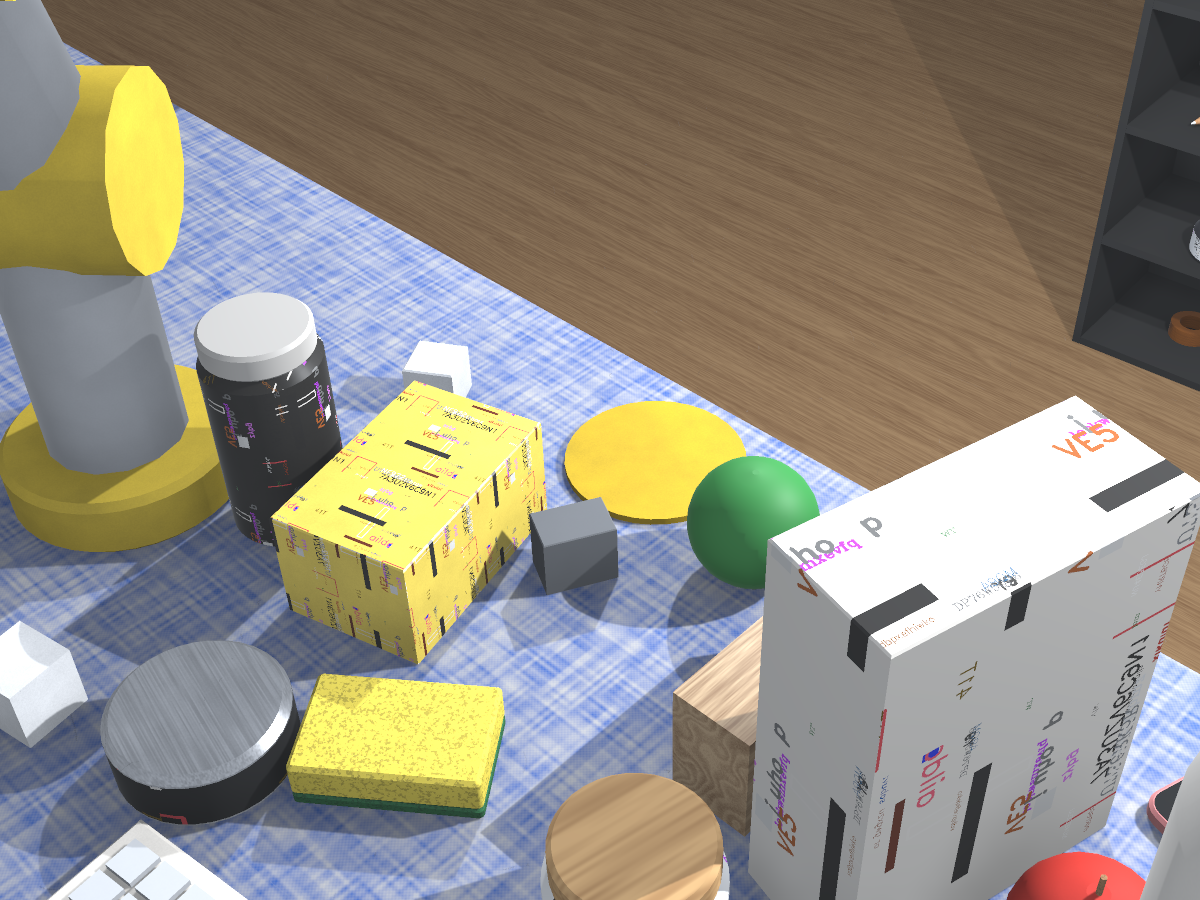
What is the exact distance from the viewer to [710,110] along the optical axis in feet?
8.157

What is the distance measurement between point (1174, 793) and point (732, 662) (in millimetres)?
201

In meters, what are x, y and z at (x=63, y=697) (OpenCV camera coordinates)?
(-0.253, 0.116, 0.704)

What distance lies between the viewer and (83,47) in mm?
2743

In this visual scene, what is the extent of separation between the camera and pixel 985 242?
2.156m

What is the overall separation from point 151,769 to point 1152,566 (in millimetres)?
415

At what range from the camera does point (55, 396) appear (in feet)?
2.498

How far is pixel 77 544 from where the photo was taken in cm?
79.0

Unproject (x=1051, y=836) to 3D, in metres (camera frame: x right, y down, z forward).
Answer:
(0.187, 0.160, 0.620)

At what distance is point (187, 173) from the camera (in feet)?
3.625

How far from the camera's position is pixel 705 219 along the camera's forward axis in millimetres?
2226

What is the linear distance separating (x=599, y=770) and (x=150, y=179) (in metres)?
0.351

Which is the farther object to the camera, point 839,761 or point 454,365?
point 454,365

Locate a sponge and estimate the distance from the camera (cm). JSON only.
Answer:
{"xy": [398, 745], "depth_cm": 66.1}

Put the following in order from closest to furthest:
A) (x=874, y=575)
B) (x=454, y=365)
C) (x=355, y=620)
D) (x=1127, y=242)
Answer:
(x=874, y=575) < (x=355, y=620) < (x=454, y=365) < (x=1127, y=242)

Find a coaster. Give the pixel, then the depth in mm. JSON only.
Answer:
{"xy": [648, 458], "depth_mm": 837}

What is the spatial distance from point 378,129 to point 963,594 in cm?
212.2

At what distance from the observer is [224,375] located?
2.364ft

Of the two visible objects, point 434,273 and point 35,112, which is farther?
point 434,273
